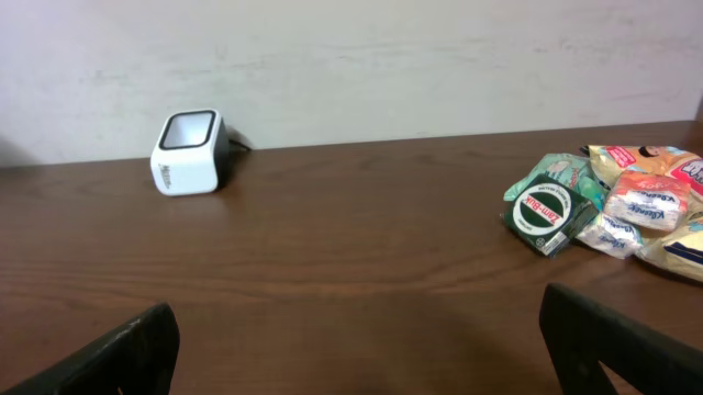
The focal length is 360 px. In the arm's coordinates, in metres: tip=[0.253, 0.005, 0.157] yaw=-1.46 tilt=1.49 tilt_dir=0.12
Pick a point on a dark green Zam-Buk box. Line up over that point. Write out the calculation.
Dark green Zam-Buk box: pixel (550, 213)
Where the gripper would land: below the picture
Gap right in the picture ≈ 0.184 m
Gap up in the picture ≈ 0.221 m
Picture right, in the arm's axes = (cos(yaw), sin(yaw)) = (cos(-1.46), sin(-1.46)) = (0.111, -0.994)
Picture up, in the arm's axes = (-sin(yaw), cos(yaw)) = (0.994, 0.111)
Move = gap right × picture right + gap up × picture up = 0.184 × (0.111, -0.994) + 0.221 × (0.994, 0.111) = (0.240, -0.158) m
New position = tip + move = (0.253, 0.005) + (0.240, -0.158) = (0.493, -0.153) m
Distance to move = √(0.240² + (-0.158)²) = 0.287 m
Lined up before moving (within 0.02 m)? 0.287 ≥ 0.02, so no
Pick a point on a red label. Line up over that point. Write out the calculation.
Red label: pixel (623, 158)
Where the gripper would land: below the picture
Gap right in the picture ≈ 0.279 m
Gap up in the picture ≈ 0.276 m
Picture right, in the arm's axes = (cos(yaw), sin(yaw)) = (cos(-1.46), sin(-1.46)) = (0.111, -0.994)
Picture up, in the arm's axes = (-sin(yaw), cos(yaw)) = (0.994, 0.111)
Move = gap right × picture right + gap up × picture up = 0.279 × (0.111, -0.994) + 0.276 × (0.994, 0.111) = (0.305, -0.247) m
New position = tip + move = (0.253, 0.005) + (0.305, -0.247) = (0.558, -0.242) m
Distance to move = √(0.305² + (-0.247)²) = 0.392 m
Lined up before moving (within 0.02 m)? 0.392 ≥ 0.02, so no
